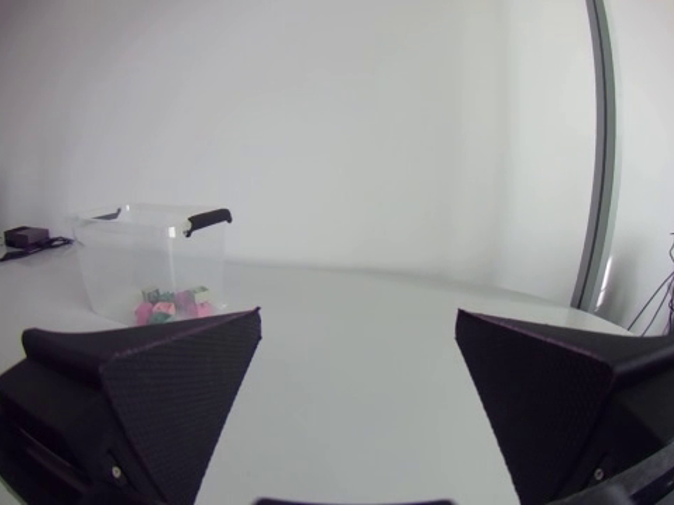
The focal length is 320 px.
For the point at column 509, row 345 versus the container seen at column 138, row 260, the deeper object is the container seen at column 138, row 260.
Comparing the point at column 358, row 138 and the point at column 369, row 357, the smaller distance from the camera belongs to the point at column 369, row 357.
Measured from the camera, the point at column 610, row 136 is 46.0 cm away.
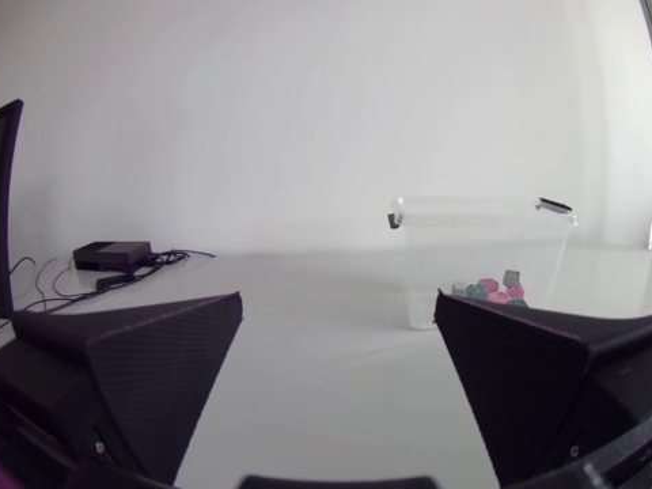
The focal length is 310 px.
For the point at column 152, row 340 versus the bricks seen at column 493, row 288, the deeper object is the bricks seen at column 493, row 288.
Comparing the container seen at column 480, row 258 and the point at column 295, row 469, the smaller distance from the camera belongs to the point at column 295, row 469.
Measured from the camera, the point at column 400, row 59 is 67.6 cm away.
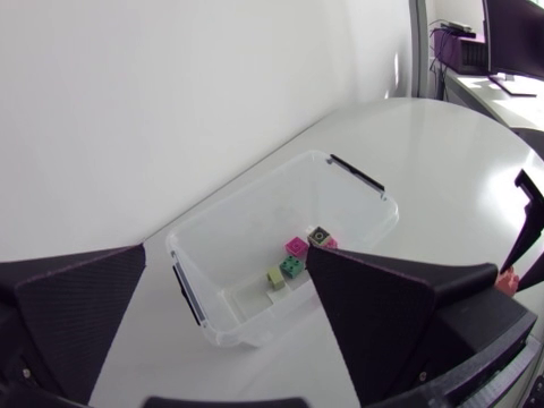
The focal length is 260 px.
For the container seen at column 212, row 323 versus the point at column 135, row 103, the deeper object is the point at column 135, row 103.
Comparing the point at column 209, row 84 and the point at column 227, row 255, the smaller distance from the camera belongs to the point at column 227, row 255.
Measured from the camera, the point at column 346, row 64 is 81.0 cm away.
